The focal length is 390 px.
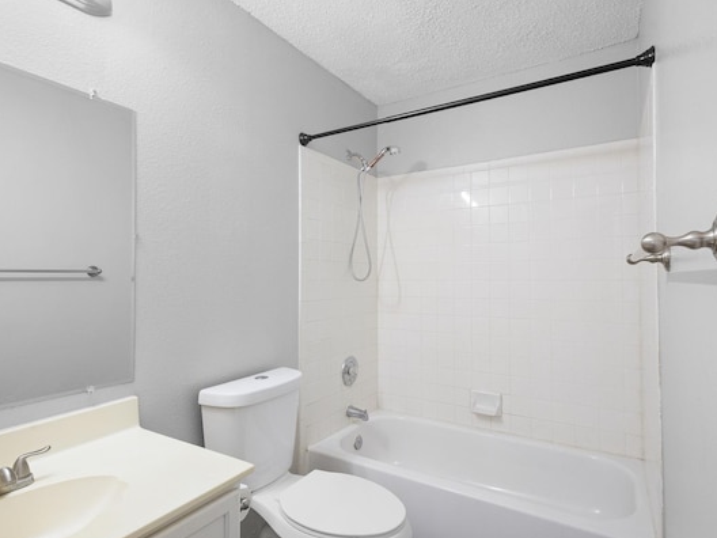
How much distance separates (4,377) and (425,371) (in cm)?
199

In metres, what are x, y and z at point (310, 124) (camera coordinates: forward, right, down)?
(2.11, -0.26, -0.78)

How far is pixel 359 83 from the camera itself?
238 centimetres

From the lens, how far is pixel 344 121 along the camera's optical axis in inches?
93.2

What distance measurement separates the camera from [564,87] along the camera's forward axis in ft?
6.93

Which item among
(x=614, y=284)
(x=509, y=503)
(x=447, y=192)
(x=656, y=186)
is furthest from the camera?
(x=447, y=192)

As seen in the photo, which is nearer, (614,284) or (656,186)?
(656,186)

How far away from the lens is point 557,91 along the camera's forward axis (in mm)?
2126

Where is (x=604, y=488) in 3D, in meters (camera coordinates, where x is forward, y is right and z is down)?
(1.84, 1.17, 1.04)

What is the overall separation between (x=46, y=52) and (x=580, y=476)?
2.69 m

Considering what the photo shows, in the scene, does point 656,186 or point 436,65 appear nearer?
point 656,186

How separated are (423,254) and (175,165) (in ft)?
5.01

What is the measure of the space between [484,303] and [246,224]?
140 centimetres

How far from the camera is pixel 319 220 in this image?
215 centimetres

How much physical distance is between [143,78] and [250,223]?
2.13 ft

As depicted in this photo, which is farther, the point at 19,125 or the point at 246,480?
the point at 246,480

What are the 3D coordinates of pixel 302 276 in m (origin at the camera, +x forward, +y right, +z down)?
(2.03, -0.29, 0.04)

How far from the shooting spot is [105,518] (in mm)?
784

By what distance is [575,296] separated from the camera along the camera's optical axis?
204 centimetres

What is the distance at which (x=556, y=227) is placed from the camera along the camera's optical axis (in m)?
2.09

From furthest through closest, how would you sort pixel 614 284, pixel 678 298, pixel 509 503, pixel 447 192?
pixel 447 192 > pixel 614 284 > pixel 509 503 > pixel 678 298

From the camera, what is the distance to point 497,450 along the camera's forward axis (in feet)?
7.01

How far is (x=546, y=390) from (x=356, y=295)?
3.89 feet
